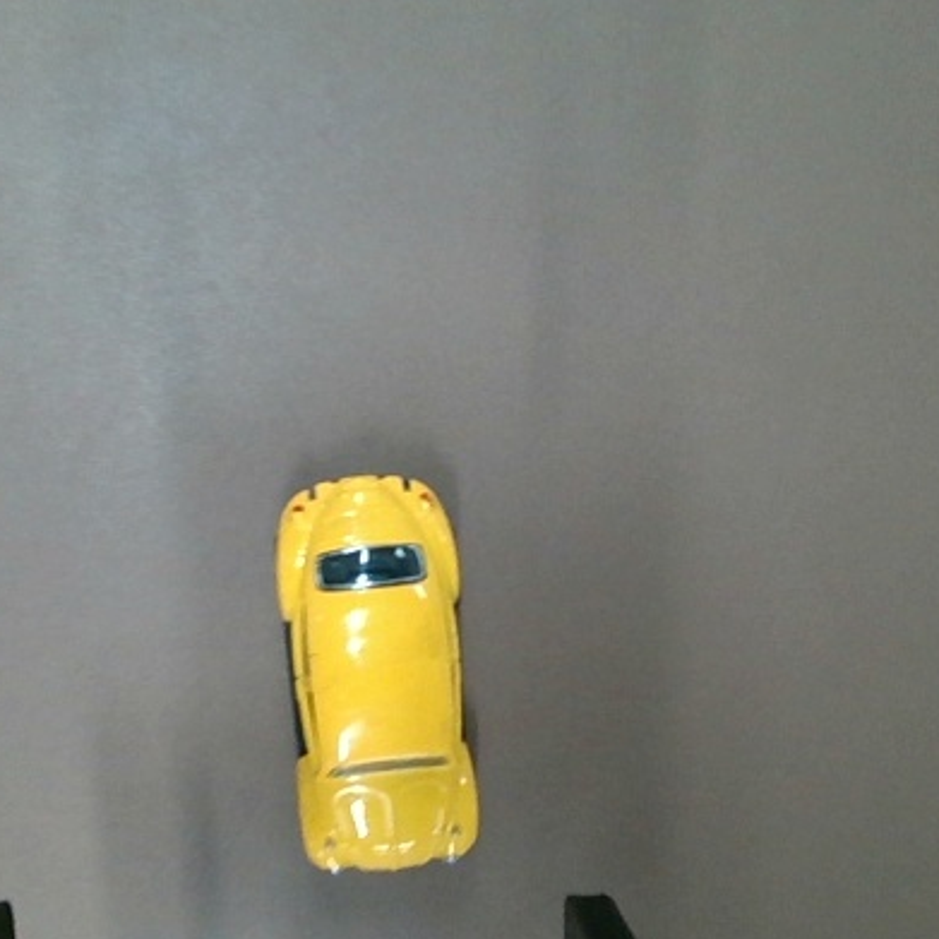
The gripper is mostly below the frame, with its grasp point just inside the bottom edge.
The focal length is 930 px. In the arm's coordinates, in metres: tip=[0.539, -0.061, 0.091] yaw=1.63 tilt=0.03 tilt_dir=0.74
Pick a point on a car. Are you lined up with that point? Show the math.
Car: pixel (368, 575)
Where the gripper would land: (305, 757)
Gap right in the image ~ 0.017 m
Gap up in the image ~ 0.049 m
Image right, in the arm's axes = (cos(yaw), sin(yaw)) = (cos(1.63), sin(1.63)) = (-0.059, 0.998)
Image up, in the arm's axes = (-sin(yaw), cos(yaw)) = (-0.998, -0.059)
Move = gap right * image right + gap up * image up = 0.017 * (-0.059, 0.998) + 0.049 * (-0.998, -0.059) = (-0.050, 0.014) m
New position = tip + move = (0.539, -0.061) + (-0.050, 0.014) = (0.489, -0.047) m
Distance to move = sqrt((-0.050)**2 + 0.014**2) = 0.052 m
Lined up (within 0.02 m)? 0.052 >= 0.02, so no
